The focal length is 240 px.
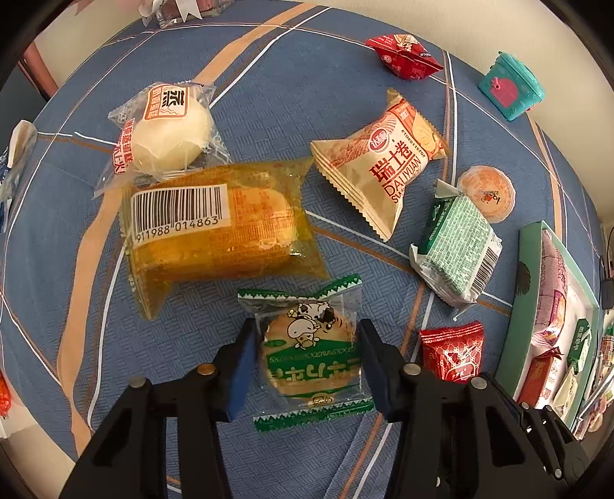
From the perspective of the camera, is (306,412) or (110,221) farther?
(110,221)

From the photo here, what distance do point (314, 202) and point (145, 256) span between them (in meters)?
0.10

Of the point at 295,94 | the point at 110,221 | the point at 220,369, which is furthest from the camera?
the point at 295,94

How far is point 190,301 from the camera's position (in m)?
0.12

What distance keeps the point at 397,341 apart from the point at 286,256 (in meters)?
0.09

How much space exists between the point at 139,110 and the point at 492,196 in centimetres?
23.7

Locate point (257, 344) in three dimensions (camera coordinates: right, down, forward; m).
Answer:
(-0.023, 0.044, 0.103)

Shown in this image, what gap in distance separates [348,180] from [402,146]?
0.124 ft

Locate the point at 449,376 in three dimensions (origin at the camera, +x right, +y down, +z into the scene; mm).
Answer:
(88, 76, 110)

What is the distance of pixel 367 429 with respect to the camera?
0.11 metres

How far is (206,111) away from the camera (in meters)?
0.11

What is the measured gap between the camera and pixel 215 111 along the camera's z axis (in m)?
0.15

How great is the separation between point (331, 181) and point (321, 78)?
0.388 feet

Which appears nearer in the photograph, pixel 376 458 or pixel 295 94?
pixel 376 458

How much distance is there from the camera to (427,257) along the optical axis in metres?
0.12

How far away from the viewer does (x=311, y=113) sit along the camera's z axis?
154 mm

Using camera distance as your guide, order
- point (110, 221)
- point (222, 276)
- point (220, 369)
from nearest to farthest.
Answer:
point (220, 369) → point (222, 276) → point (110, 221)

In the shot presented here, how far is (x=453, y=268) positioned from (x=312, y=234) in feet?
0.27

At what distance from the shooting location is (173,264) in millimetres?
83

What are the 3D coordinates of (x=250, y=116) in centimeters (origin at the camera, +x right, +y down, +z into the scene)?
(-4.1, -9.7, 15.0)

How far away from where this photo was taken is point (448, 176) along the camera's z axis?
6.13 inches

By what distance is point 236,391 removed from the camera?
69mm
